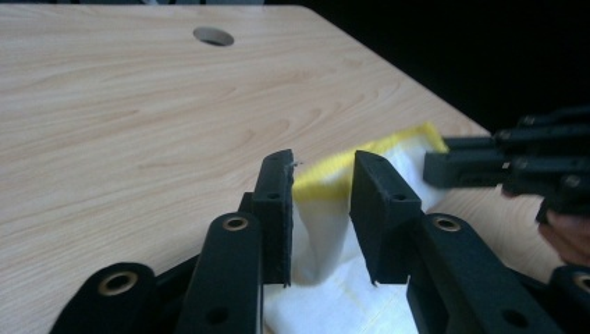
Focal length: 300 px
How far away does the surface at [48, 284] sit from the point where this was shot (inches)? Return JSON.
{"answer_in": 5.8}
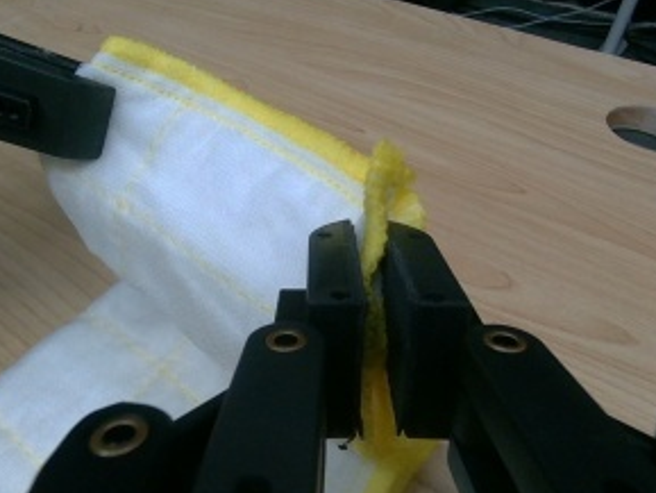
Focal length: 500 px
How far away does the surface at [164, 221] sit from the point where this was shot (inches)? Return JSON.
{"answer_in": 4.4}
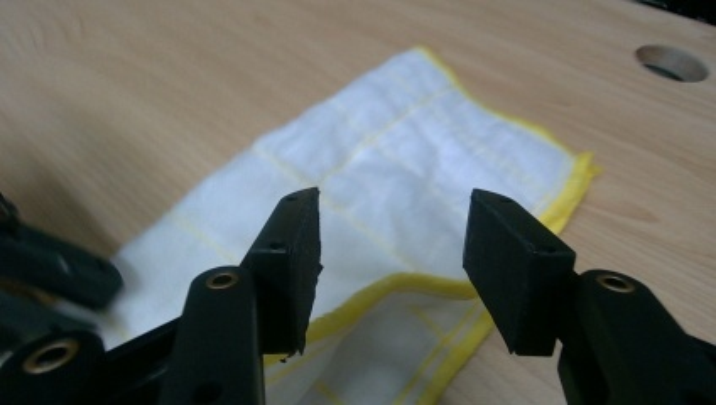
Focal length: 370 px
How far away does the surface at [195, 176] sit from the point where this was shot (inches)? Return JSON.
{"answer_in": 7.7}
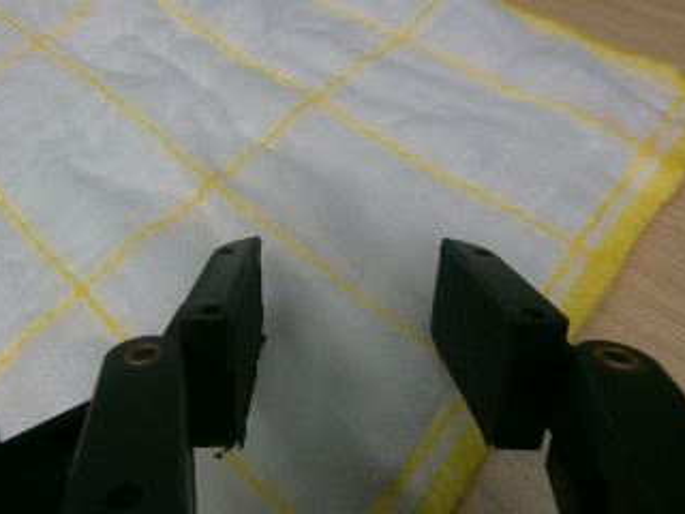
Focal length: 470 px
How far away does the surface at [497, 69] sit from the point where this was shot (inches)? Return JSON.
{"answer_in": 6.5}
